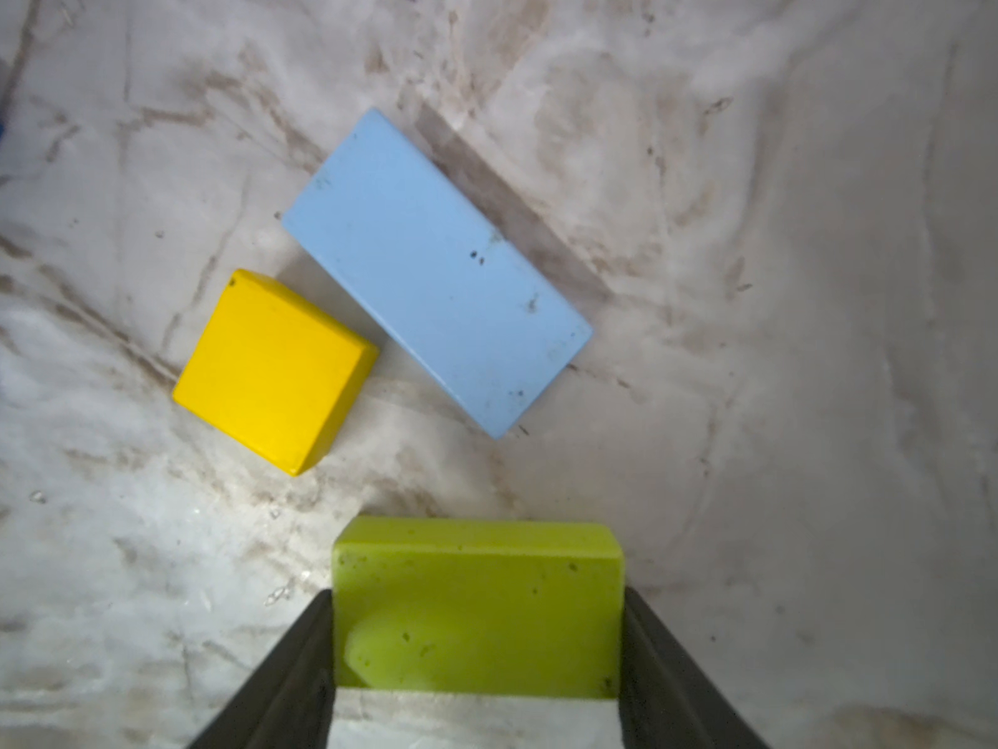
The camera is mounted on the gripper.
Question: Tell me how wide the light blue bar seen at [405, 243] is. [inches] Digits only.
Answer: 1.1

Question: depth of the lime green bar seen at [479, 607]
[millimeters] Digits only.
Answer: 85

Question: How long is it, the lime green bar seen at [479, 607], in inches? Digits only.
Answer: 2.3

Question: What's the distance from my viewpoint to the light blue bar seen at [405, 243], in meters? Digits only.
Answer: 0.085

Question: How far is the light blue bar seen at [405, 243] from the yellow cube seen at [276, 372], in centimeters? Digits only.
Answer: 3.6

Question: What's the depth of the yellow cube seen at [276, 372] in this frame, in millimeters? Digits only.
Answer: 86

